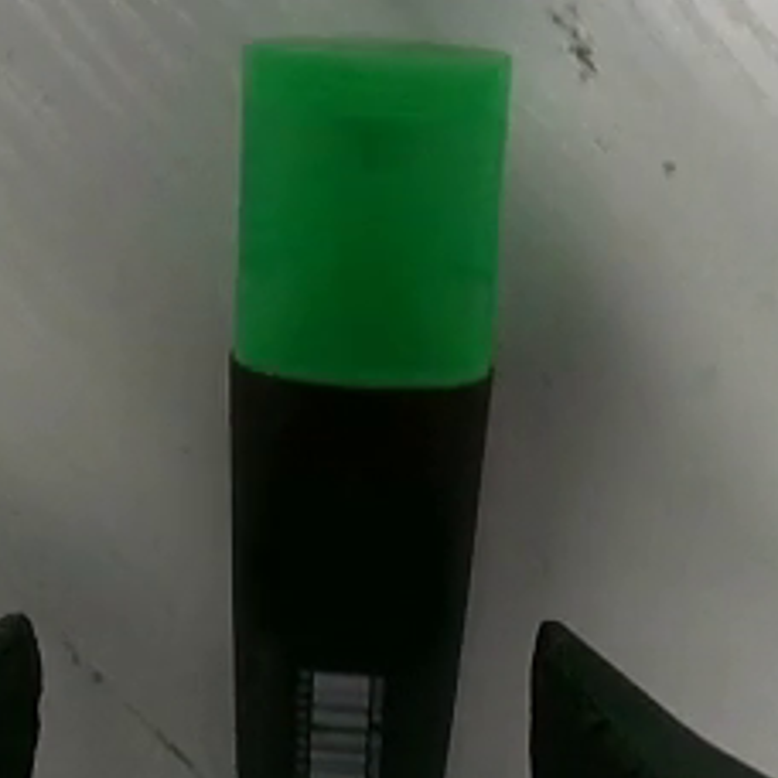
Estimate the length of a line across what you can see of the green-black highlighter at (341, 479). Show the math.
Actual span ≈ 2.6 cm
Edge pixels: (234, 475), (479, 485)
Span in the image = √((479 - 234)² + (485 - 475)²) = 245 px
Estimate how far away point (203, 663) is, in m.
0.167
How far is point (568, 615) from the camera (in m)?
0.160
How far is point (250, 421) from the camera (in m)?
0.141
